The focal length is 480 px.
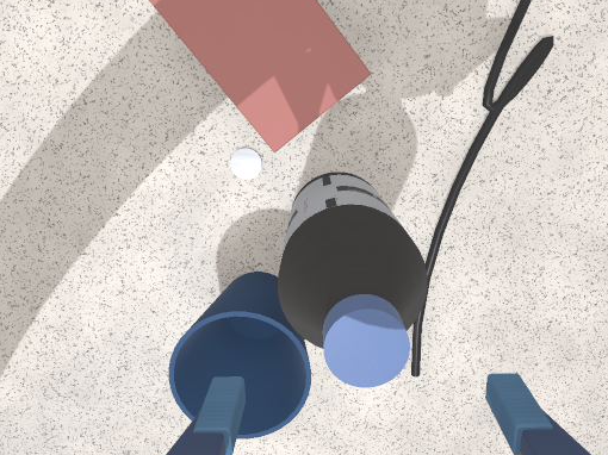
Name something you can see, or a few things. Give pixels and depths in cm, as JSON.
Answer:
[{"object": "cup", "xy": [244, 356], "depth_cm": 35.2}, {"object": "coin", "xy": [246, 163], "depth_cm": 34.1}, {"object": "box", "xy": [259, 33], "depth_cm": 26.8}, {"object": "bottle", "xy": [351, 272], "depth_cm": 18.9}]

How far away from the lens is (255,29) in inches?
10.54

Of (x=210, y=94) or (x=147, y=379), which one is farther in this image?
(x=147, y=379)

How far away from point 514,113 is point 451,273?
0.125m

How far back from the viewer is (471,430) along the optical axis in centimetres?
39.6

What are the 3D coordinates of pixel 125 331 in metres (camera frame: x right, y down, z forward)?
(-0.138, 0.081, 0.378)

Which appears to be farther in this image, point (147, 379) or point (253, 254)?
point (147, 379)

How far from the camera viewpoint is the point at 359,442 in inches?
15.75

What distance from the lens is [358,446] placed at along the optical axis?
401mm

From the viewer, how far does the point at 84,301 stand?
14.65 inches

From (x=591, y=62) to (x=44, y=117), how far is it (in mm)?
383

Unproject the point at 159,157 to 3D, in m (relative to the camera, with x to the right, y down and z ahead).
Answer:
(-0.103, -0.050, 0.343)

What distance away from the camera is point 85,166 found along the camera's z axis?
34.6cm

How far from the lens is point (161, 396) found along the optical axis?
1.285 feet

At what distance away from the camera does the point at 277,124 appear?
0.922 feet

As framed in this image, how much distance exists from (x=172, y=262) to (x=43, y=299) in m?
0.104

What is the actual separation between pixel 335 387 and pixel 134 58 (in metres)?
0.289
